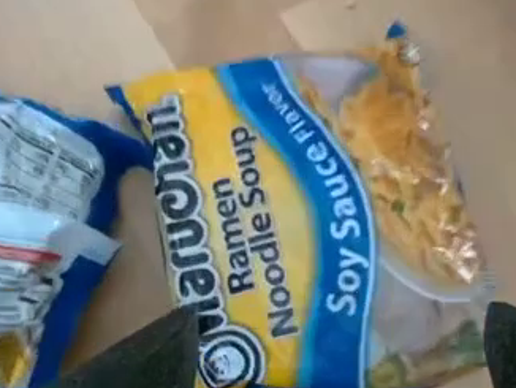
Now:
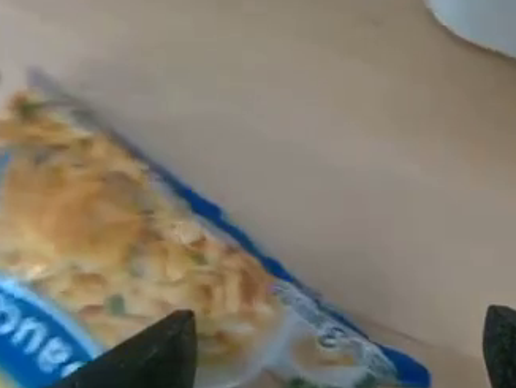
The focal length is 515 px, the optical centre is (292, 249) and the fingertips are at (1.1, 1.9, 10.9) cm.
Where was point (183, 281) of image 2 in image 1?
[441, 221]
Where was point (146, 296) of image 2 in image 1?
[417, 214]
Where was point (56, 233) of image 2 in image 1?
[381, 141]
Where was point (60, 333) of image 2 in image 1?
[356, 197]
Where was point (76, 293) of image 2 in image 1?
[379, 183]
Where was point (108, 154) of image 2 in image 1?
[427, 120]
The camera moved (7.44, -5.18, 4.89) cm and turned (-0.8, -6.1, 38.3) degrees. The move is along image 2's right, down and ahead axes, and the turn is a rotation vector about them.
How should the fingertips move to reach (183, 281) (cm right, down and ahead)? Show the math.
Same point in image 1: (441, 221)
Lens distortion: small
Without the rotation = (441, 221) rotated by (0.8, 6.1, -38.3) degrees = (444, 106)
Disparity in x = 444 - 183 = 261 px
Pixels from centre = 444 - 292 = 152 px
Depth = (focal length · move right - pixels from centre · move ahead) / disparity = (515 · 7.44 - 152 · 4.89) / 261 = (3831.6 - 743.28) / 261 = 3088.32 / 261 = 11.8 cm
Right of the camera = (x - centre x) · depth / focal length = (183 - 292) · 11.8 / 515 = -2.5 cm
Down from the camera = (y - centre y) · depth / focal length = (281 - 249) · 11.8 / 515 = 0.7 cm
Offset = (right, down, depth) - fingertips = (-2.5, 0.7, 11.8) - (1.1, 1.9, 10.9) = (-3.6, -1.2, 0.9) cm
Between the fingers? maybe
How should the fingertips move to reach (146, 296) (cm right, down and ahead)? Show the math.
Same point in image 1: (417, 214)
Lens distortion: small
Without the rotation = (417, 214) rotated by (0.8, 6.1, -38.3) degrees = (420, 116)
Disparity in x = 420 - 146 = 274 px
Pixels from centre = 420 - 292 = 128 px
Depth = (focal length · move right - pixels from centre · move ahead) / disparity = (515 · 7.44 - 128 · 4.89) / 274 = (3831.6 - 625.92) / 274 = 3205.68 / 274 = 11.7 cm
Right of the camera = (x - centre x) · depth / focal length = (146 - 292) · 11.7 / 515 = -3.3 cm
Down from the camera = (y - centre y) · depth / focal length = (296 - 249) · 11.7 / 515 = 1.1 cm
Offset = (right, down, depth) - fingertips = (-3.3, 1.1, 11.7) - (1.1, 1.9, 10.9) = (-4.4, -0.8, 0.8) cm
Between the fingers? maybe
